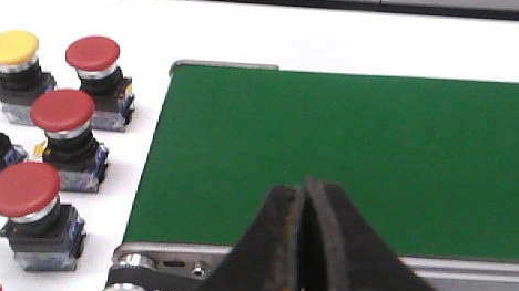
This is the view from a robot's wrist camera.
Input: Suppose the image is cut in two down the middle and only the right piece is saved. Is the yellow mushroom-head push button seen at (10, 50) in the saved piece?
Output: no
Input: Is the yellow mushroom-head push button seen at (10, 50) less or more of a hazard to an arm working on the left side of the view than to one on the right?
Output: more
